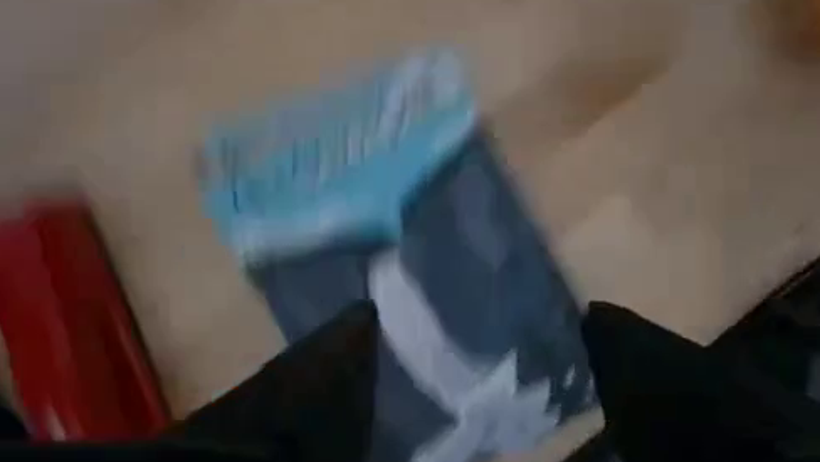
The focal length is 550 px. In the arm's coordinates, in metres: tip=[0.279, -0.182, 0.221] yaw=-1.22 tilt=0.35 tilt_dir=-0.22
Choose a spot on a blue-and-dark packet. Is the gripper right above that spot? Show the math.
Blue-and-dark packet: pixel (412, 274)
Where the gripper would land: (379, 243)
Gap right in the image ≈ 0.018 m
Gap up in the image ≈ -0.017 m
Image right, in the arm's axes = (cos(yaw), sin(yaw)) = (cos(-1.22), sin(-1.22)) = (0.344, -0.939)
Image up, in the arm's axes = (-sin(yaw), cos(yaw)) = (0.939, 0.344)
Move = gap right × image right + gap up × image up = 0.018 × (0.344, -0.939) + (-0.017) × (0.939, 0.344) = (-0.010, -0.023) m
Target = tip + move = (0.279, -0.182) + (-0.010, -0.023) = (0.269, -0.205) m
Distance to move = √((-0.010)² + (-0.023)²) = 0.025 m
Lined up (within 0.02 m)? 0.025 ≥ 0.02, so no
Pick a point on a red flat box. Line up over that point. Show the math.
Red flat box: pixel (49, 318)
Where the gripper would land: (379, 243)
Gap right in the image ≈ -0.165 m
Gap up in the image ≈ -0.031 m
Image right, in the arm's axes = (cos(yaw), sin(yaw)) = (cos(-1.22), sin(-1.22)) = (0.344, -0.939)
Image up, in the arm's axes = (-sin(yaw), cos(yaw)) = (0.939, 0.344)
Move = gap right × image right + gap up × image up = -0.165 × (0.344, -0.939) + (-0.031) × (0.939, 0.344) = (-0.086, 0.144) m
Target = tip + move = (0.279, -0.182) + (-0.086, 0.144) = (0.193, -0.038) m
Distance to move = √((-0.086)² + 0.144²) = 0.168 m
Lined up before the move (within 0.02 m)? 0.168 ≥ 0.02, so no
